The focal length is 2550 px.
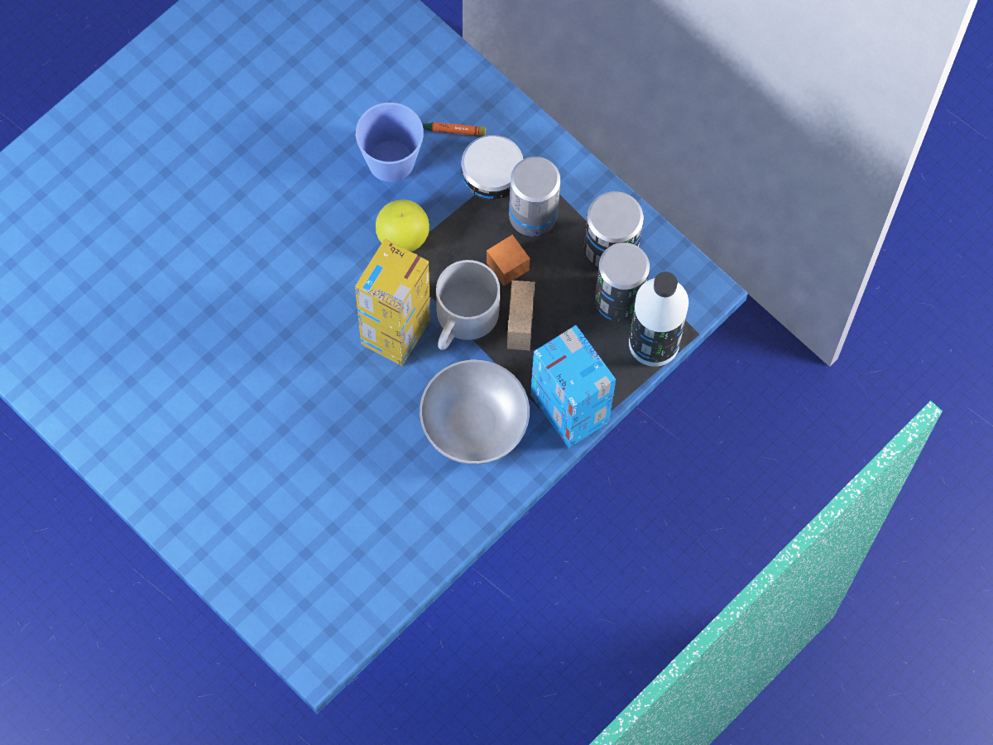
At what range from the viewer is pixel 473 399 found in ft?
11.069

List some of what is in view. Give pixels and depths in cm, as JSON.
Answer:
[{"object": "cup", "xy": [390, 140], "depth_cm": 350.4}, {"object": "bowl", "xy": [474, 411], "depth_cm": 336.8}]

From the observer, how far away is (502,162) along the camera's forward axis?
3460 millimetres

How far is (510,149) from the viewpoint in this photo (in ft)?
11.374

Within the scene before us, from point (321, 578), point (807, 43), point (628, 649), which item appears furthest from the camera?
point (628, 649)

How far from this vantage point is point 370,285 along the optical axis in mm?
3212

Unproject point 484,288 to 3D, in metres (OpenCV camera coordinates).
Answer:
(-0.016, -0.113, 3.429)

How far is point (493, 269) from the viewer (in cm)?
343.2

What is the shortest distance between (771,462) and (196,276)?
1.257 m

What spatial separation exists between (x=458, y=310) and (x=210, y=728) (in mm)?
1055

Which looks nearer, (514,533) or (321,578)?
(321,578)

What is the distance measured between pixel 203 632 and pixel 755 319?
3.546ft

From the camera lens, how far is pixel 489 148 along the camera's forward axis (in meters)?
3.467

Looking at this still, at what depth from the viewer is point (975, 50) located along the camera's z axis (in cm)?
457.6

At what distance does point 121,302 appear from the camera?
342.0 cm

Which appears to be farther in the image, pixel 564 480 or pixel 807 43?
pixel 564 480

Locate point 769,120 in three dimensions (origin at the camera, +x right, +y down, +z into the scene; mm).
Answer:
(411, -380, 3839)

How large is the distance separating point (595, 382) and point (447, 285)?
304 millimetres
